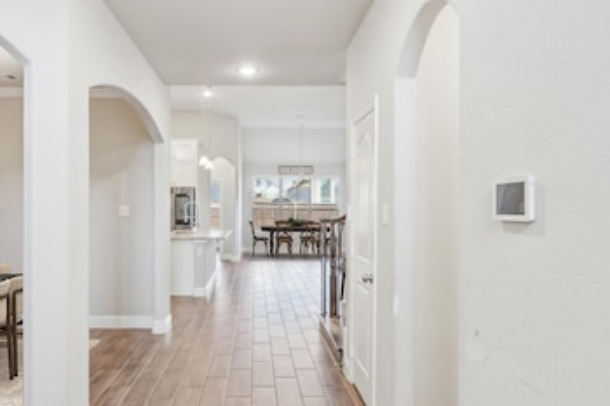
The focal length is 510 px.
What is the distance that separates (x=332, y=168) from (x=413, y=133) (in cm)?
1155

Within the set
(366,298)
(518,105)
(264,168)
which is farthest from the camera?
(264,168)

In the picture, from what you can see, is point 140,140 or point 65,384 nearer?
point 65,384

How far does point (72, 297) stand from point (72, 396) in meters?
0.55

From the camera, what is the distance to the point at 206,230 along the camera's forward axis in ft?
30.6

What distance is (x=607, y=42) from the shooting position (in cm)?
118

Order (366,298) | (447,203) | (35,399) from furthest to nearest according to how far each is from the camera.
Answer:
1. (366,298)
2. (447,203)
3. (35,399)

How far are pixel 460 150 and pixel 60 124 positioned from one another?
1.98 metres

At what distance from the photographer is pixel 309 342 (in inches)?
212

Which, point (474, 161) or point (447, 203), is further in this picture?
point (447, 203)

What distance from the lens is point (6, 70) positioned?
5069 millimetres

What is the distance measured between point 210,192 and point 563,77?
1046cm

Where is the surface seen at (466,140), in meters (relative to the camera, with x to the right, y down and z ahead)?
(0.59, -0.23, 1.99)

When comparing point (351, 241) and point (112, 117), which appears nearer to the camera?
point (351, 241)

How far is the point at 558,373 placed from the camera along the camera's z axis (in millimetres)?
1372

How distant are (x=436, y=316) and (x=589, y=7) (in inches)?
86.6

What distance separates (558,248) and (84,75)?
104 inches

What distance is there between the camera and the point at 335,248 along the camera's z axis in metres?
5.61

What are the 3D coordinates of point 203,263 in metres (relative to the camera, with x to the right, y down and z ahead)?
(-1.63, 0.96, 7.94)

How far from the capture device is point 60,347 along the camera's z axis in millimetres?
2605

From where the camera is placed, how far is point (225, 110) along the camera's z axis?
10786 millimetres

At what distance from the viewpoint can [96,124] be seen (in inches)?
226

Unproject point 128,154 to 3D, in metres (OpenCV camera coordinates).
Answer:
(-2.07, -0.57, 5.80)
